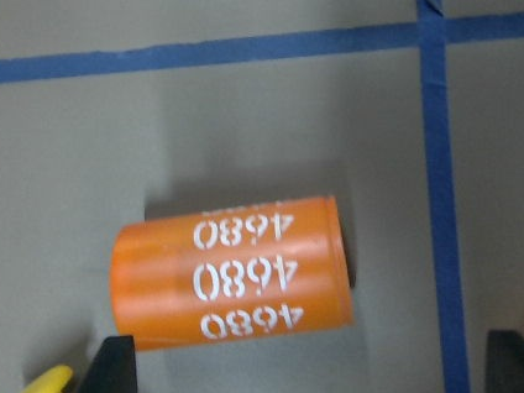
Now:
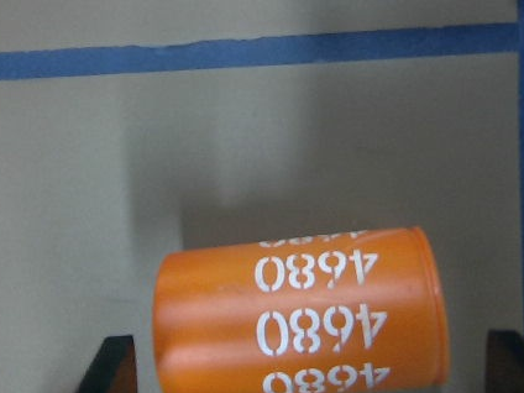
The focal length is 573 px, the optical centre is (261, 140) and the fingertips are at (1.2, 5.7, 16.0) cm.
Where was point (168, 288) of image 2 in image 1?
[124, 250]
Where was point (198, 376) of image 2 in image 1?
[147, 320]
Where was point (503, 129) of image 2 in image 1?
[409, 112]
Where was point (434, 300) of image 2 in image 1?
[336, 250]
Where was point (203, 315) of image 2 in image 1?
[151, 270]
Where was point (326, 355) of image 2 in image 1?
[250, 298]
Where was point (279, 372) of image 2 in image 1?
[213, 314]
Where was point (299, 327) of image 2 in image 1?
[228, 276]
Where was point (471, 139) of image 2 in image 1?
[382, 121]
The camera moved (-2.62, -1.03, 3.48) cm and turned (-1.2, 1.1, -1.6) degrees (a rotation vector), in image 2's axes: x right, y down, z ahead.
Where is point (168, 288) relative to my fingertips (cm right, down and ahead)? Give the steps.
In image 1: (124, 250)
Lens distortion: small
Without the rotation = (124, 250) rotated by (1.2, -1.1, 1.6) degrees = (110, 234)
Disparity in x = 110 - 168 = -58 px
Pixels from centre = 110 - 261 = -151 px
Depth = (focal length * move right - pixels from centre * move ahead) / disparity = (573 * (-2.62) - (-151) * 3.48) / (-58) = (-1501.26 - (-525.48)) / (-58) = -975.78 / (-58) = 16.8 cm
Right of the camera = (x - centre x) * depth / focal length = (168 - 261) * 16.8 / 573 = -2.7 cm
Down from the camera = (y - centre y) * depth / focal length = (288 - 140) * 16.8 / 573 = 4.3 cm
Offset = (right, down, depth) - fingertips = (-2.7, 4.3, 16.8) - (1.2, 5.7, 16.0) = (-3.9, -1.4, 0.8) cm
If I closed now, would that point be between the fingertips? maybe
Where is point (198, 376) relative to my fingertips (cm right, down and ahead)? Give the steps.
In image 1: (147, 320)
Lens distortion: small
Without the rotation = (147, 320) rotated by (1.2, -1.1, 1.6) degrees = (131, 304)
Disparity in y = 304 - 376 = -72 px
Pixels from centre = 304 - 140 = 164 px
Depth = (focal length * move down - pixels from centre * move ahead) / disparity = (573 * (-1.03) - 164 * 3.48) / (-72) = (-590.19 - 570.72) / (-72) = -1160.91 / (-72) = 16.1 cm
Right of the camera = (x - centre x) * depth / focal length = (198 - 261) * 16.1 / 573 = -1.8 cm
Down from the camera = (y - centre y) * depth / focal length = (376 - 140) * 16.1 / 573 = 6.6 cm
Offset = (right, down, depth) - fingertips = (-1.8, 6.6, 16.1) - (1.2, 5.7, 16.0) = (-3.0, 0.9, 0.1) cm
If I closed now, would that point be between the fingertips? maybe
